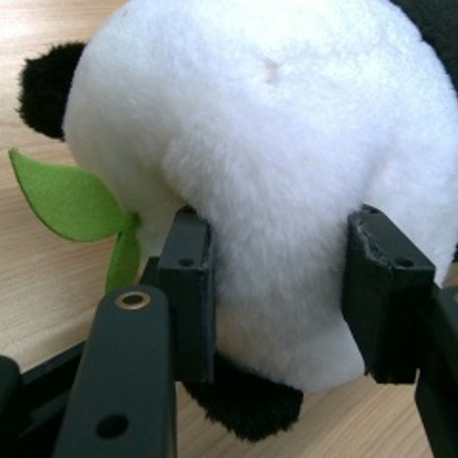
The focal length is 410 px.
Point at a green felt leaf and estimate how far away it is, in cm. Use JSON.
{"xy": [67, 201], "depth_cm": 11.7}
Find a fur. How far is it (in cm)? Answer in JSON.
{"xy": [279, 287], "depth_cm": 10.6}
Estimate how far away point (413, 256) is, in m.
0.075
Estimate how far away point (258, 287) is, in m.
0.104
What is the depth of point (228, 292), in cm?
10.7
